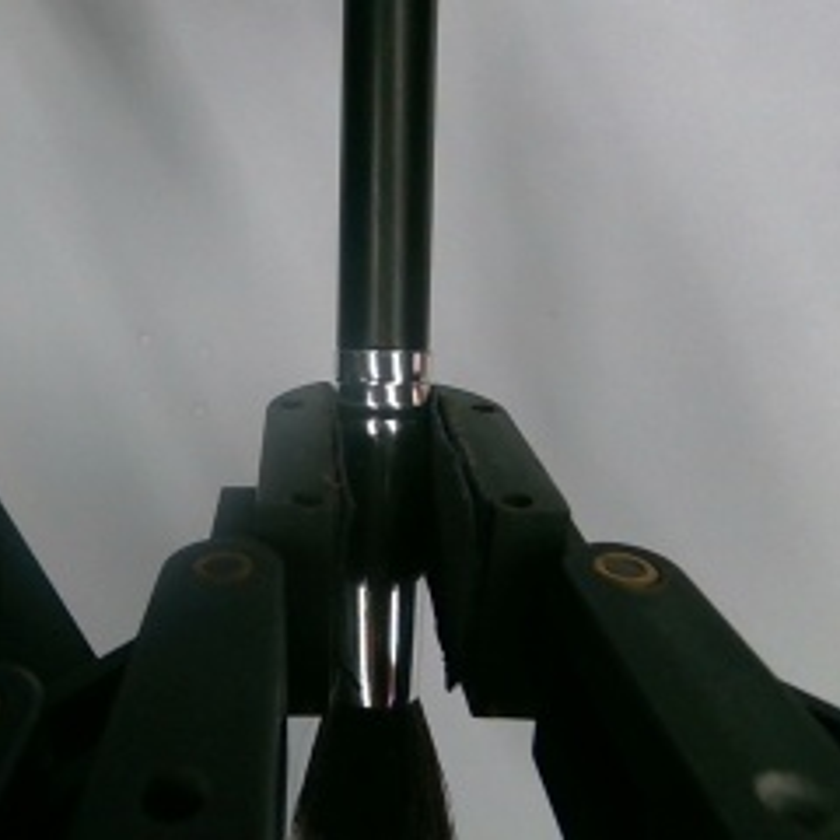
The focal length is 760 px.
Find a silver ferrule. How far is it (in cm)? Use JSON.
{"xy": [379, 376], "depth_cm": 8.6}
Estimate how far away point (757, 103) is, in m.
0.182
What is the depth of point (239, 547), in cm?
7.3
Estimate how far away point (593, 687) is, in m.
0.062
